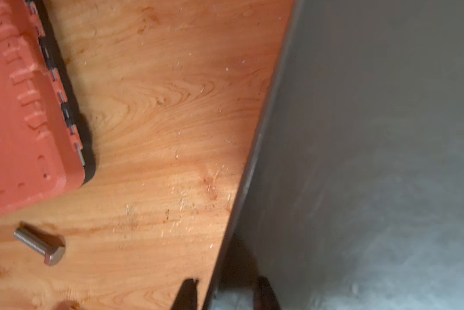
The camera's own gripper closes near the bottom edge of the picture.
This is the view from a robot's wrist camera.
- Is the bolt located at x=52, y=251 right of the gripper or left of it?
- Left!
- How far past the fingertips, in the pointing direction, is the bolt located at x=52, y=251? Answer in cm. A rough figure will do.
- Looks like 19cm.
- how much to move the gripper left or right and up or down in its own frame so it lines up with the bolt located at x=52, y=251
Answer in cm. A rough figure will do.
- The gripper should go 21cm left and 19cm down.
